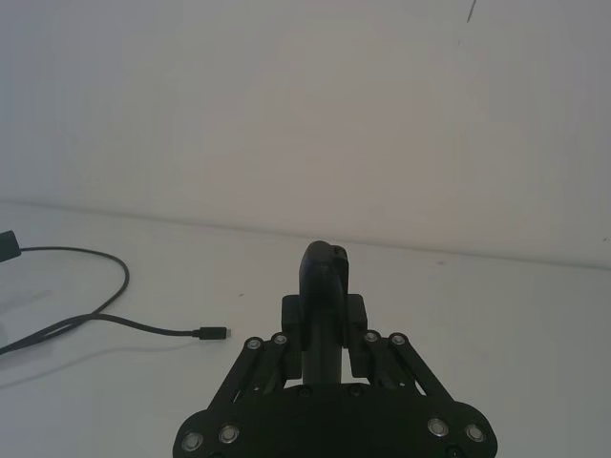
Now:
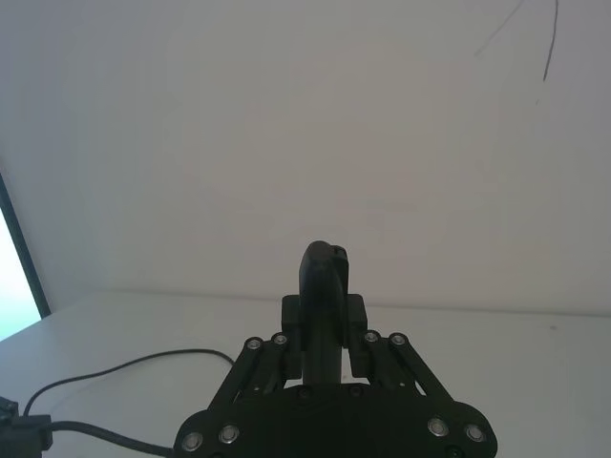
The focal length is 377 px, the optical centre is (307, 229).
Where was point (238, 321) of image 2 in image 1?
[140, 239]
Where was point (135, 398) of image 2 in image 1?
[11, 308]
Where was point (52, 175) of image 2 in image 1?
out of view
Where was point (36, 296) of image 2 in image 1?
out of view
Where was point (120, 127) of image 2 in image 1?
out of view
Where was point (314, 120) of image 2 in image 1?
[236, 29]
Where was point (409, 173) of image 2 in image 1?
[330, 99]
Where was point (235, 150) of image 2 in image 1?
[146, 52]
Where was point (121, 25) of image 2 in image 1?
out of view
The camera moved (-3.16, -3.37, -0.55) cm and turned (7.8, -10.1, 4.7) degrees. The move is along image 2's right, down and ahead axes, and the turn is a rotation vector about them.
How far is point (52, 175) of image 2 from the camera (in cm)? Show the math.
In image 1: out of view, so can't triangulate
Estimated depth ≈ 68.8 cm
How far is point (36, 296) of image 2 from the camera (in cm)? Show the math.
In image 1: out of view, so can't triangulate
Estimated depth ≈ 80.6 cm
